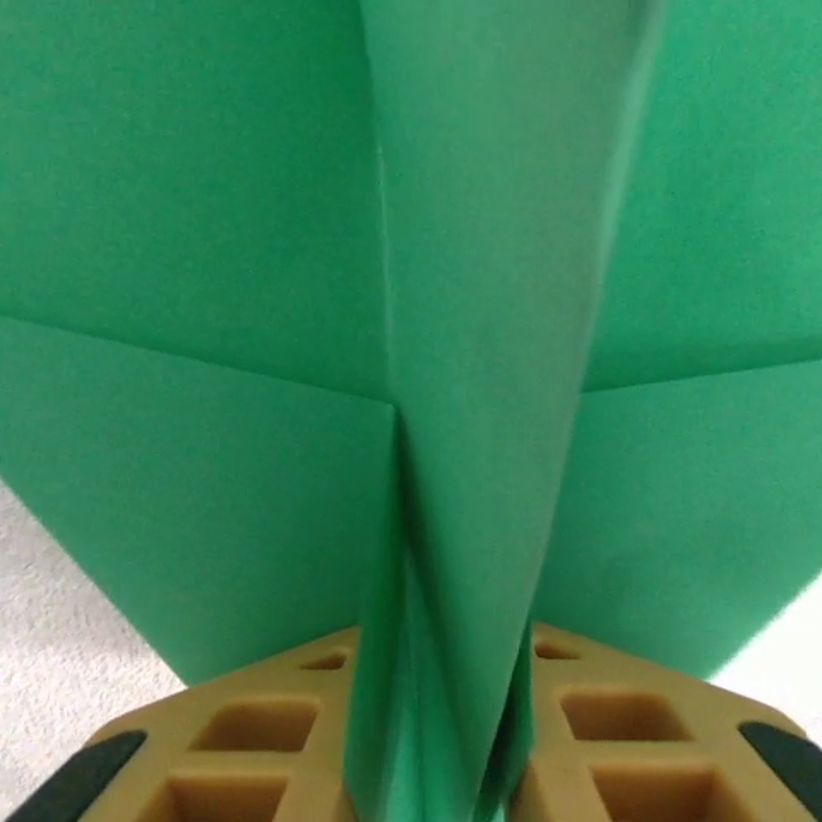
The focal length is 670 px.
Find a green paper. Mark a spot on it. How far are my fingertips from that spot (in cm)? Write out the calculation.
Where the fingertips would meet: pixel (435, 650), depth ≈ 9.4 cm
Green paper: pixel (716, 488), depth ≈ 9.4 cm
Ahead = object depth − fingertip depth = 9.4 − 9.4 = 0.0 cm
Right of the fingertips ≈ 4.0 cm
Down from the fingertips ≈ -2.3 cm
Total distance = √(ahead² + right² + down²) = √(0.0² + 4.0² + (-2.3)²) = 4.6 cm
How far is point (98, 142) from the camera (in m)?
0.074
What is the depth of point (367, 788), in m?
0.073
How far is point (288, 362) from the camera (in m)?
0.086
